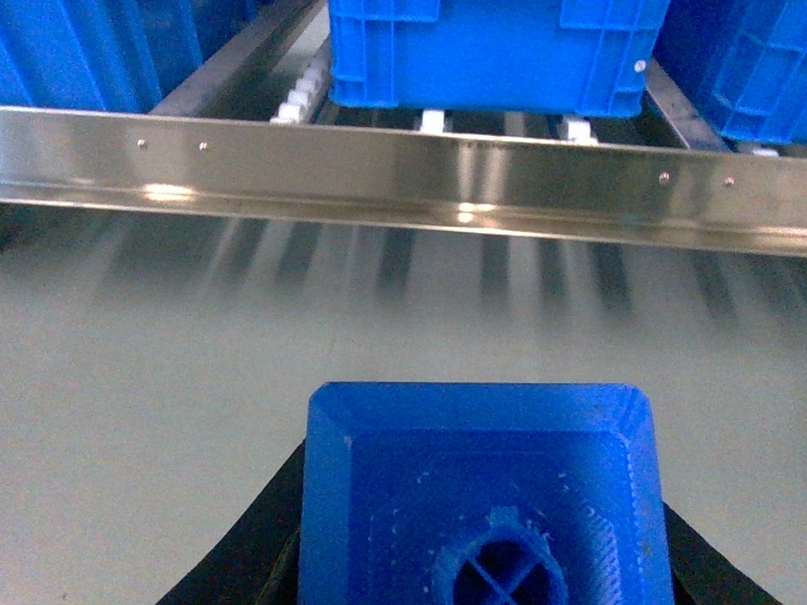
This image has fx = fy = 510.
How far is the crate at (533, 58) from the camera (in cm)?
50.7
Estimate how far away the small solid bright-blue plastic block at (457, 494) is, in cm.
6.6
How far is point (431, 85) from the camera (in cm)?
52.5
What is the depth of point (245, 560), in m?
0.062
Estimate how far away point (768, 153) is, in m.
0.454
